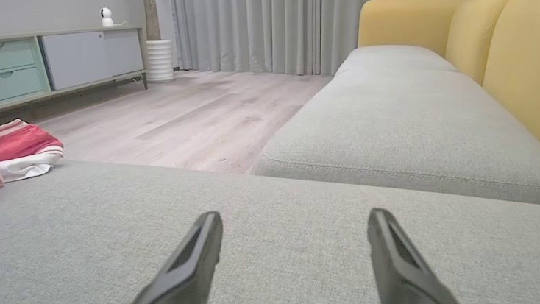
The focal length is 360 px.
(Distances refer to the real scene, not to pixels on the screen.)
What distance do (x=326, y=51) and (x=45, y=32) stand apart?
240.8 centimetres

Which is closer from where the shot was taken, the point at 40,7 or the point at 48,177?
the point at 48,177

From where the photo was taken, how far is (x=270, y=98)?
2764mm

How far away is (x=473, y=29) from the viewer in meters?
1.659

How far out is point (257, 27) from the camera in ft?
12.697

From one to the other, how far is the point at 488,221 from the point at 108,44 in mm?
2886

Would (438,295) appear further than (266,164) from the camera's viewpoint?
No

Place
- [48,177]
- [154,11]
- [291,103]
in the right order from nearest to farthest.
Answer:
[48,177] < [291,103] < [154,11]

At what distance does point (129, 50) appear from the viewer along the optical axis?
296.7 cm

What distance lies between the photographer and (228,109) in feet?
8.119

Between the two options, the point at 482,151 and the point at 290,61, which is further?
the point at 290,61

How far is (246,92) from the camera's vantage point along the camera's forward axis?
9.875ft

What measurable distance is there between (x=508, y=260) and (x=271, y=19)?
3799 mm

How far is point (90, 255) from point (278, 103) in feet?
7.713

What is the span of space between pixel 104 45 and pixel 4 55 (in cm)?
74.1

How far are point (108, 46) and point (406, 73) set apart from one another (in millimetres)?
2236

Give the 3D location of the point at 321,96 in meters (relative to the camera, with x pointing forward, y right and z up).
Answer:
(1.061, 0.148, 0.157)

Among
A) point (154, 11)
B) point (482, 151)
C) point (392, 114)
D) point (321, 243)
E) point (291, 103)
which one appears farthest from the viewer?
point (154, 11)

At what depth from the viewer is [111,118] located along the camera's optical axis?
2324 mm

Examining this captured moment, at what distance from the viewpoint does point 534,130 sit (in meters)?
0.827

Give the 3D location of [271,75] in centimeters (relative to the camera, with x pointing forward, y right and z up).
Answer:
(381.8, 1.5, 77.4)

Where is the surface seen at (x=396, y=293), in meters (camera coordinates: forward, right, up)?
(0.078, 0.029, -0.032)

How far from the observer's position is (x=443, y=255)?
28.9cm
